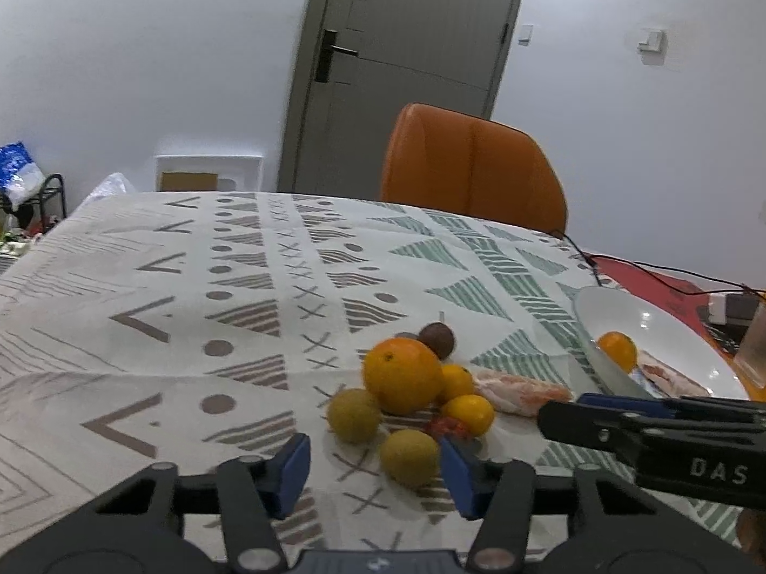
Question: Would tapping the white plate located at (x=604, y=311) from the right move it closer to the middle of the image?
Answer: Yes.

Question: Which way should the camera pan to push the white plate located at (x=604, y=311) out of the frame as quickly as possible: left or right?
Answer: Left.

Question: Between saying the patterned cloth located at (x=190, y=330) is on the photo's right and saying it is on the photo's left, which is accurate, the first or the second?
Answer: The second.

